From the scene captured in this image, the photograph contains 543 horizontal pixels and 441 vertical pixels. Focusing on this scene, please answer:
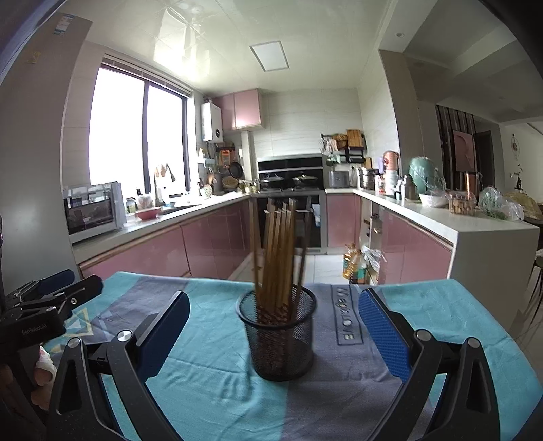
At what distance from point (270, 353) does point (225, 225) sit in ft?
5.714

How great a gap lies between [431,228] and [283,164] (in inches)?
92.08

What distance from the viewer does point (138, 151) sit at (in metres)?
1.508

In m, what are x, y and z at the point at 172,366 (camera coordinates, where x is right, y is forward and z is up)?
(-0.142, 0.232, -0.189)

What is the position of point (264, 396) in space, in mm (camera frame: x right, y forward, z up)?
(-8, 189, -188)

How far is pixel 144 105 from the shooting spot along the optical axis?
1450 mm

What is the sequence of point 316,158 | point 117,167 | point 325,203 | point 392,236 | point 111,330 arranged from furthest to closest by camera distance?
1. point 316,158
2. point 325,203
3. point 117,167
4. point 392,236
5. point 111,330

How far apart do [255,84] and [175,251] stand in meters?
2.388

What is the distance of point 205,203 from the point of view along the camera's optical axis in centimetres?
190.7

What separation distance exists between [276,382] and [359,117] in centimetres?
314.1

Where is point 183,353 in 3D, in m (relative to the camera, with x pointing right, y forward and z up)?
(-0.134, 0.260, -0.181)

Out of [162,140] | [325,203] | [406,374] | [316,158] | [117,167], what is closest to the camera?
[406,374]

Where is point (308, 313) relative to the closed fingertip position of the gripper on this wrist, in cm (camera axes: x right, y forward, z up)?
(3.5, 6.2, -4.0)

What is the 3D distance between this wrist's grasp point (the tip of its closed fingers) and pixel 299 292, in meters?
0.113

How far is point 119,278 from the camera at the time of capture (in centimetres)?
49.5

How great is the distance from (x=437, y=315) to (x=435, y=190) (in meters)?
1.407

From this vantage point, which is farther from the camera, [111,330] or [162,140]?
[162,140]

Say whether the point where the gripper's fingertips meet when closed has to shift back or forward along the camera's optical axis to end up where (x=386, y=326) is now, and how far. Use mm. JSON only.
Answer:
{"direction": "back", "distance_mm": 51}

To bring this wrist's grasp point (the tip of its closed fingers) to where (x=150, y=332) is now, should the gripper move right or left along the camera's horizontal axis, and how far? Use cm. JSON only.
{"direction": "left", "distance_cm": 5.1}

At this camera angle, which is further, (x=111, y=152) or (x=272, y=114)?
(x=272, y=114)

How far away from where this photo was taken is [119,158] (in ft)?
4.217

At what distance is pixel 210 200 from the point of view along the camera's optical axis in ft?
6.510

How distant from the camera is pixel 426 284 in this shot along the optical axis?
0.354 metres

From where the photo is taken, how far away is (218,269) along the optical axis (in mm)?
1699

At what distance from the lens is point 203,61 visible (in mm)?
1502

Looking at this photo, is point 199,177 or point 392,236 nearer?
point 392,236

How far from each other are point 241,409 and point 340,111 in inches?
124.79
